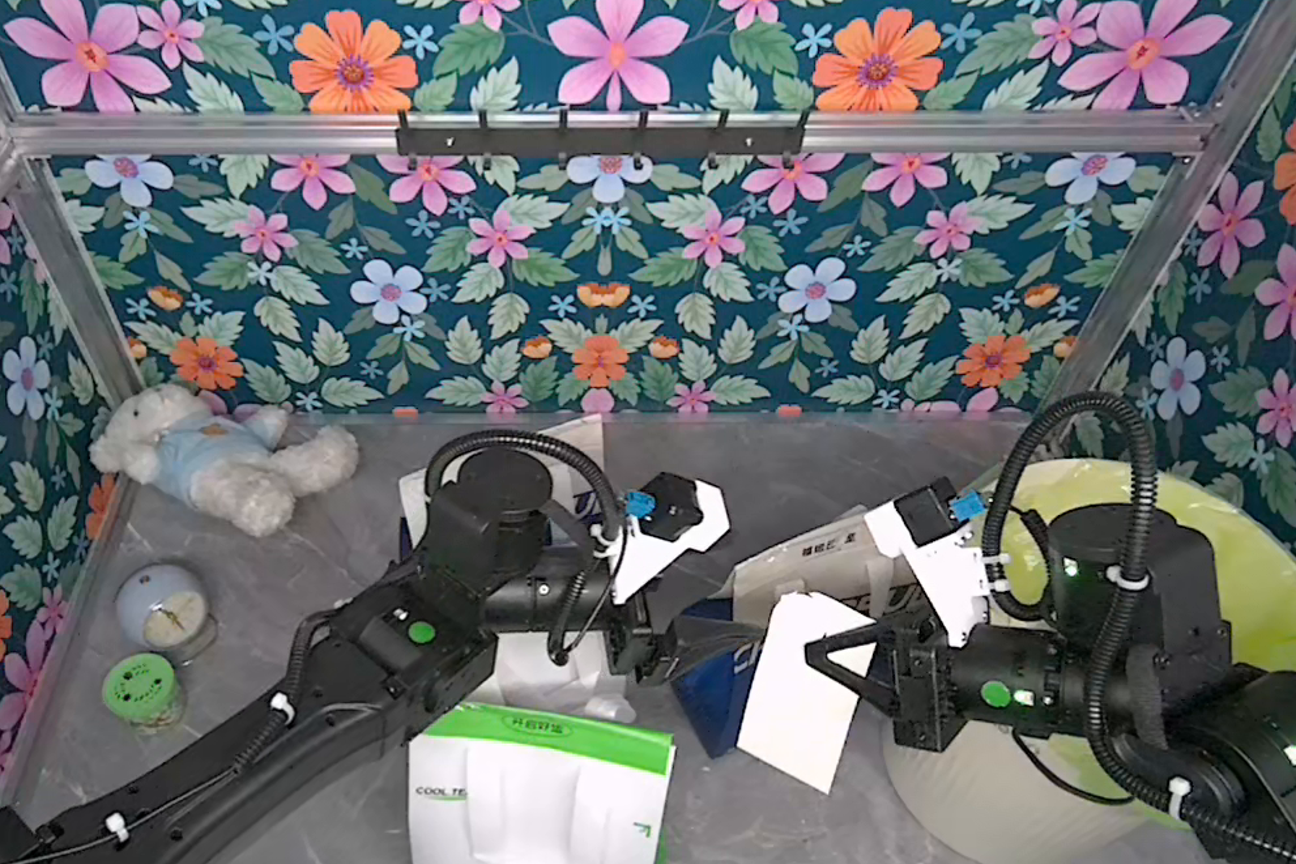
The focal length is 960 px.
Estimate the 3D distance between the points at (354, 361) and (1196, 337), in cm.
94.6
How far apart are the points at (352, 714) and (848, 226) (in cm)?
81.8
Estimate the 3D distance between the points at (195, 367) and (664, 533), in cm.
83.9
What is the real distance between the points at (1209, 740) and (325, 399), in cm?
103.8
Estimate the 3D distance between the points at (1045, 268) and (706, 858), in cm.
76.3
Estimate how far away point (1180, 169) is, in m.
0.97
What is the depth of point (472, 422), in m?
1.26
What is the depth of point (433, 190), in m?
1.02
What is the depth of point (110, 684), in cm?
93.8
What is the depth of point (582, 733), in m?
0.69
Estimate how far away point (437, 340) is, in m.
1.18
